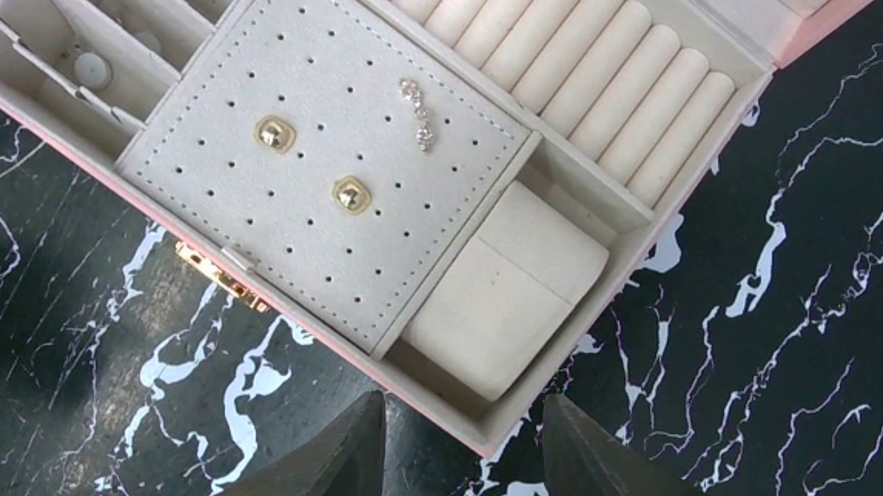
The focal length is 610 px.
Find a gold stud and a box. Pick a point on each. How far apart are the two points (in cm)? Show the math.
Gold stud: at (273, 131), depth ≈ 20.3 cm
Box: at (164, 19), depth ≈ 21.7 cm
Gap in the image plane ≈ 6.4 cm
Depth gap = 21.7 − 20.3 = 1.4 cm
Distance = √(gap in the image plane² + depth gap²) = √(6.4² + 1.4²) = 6.6 cm
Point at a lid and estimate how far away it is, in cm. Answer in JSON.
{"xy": [783, 0], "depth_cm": 20.7}
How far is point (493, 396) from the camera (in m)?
0.221
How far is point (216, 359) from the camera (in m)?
0.283
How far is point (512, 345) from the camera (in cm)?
21.3
